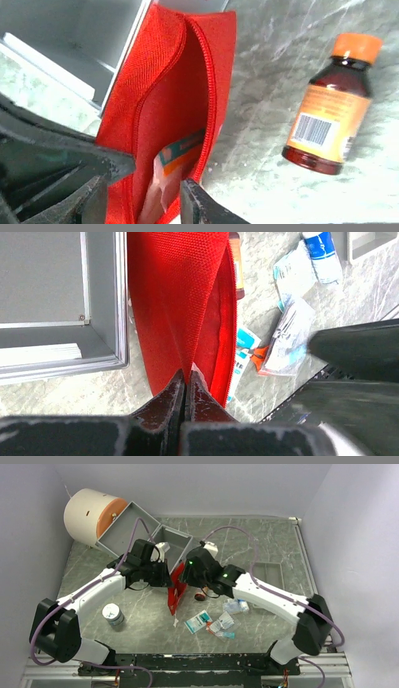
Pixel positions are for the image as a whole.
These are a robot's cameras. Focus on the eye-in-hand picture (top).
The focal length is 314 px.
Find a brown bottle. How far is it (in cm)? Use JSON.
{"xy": [328, 113], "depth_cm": 21.8}
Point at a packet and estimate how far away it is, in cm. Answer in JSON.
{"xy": [175, 157], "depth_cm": 22.9}
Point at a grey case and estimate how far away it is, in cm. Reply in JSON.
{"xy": [74, 14], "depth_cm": 34.8}
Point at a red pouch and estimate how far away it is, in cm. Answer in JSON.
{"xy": [169, 69], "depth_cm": 17.1}
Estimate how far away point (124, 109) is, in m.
0.185
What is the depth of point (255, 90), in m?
0.282
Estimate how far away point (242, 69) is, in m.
0.285
